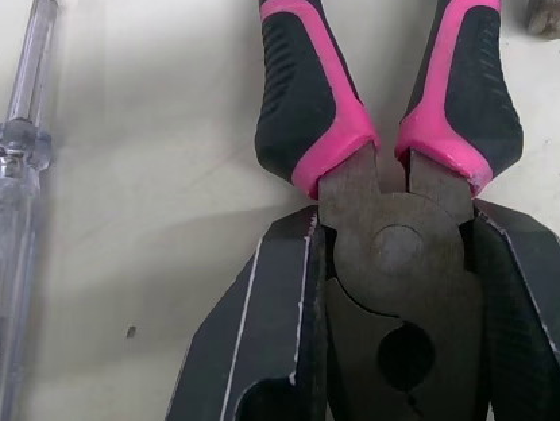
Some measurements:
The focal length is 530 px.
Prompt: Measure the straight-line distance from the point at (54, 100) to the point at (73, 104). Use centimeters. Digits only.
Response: 0.5

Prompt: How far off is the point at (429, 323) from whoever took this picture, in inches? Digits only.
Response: 3.0

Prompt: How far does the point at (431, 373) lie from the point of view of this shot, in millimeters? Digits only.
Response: 76

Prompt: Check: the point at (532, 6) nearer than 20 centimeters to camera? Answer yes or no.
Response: Yes

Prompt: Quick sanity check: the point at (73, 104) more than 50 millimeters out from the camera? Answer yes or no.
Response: Yes

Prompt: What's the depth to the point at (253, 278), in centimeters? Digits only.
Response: 7.4

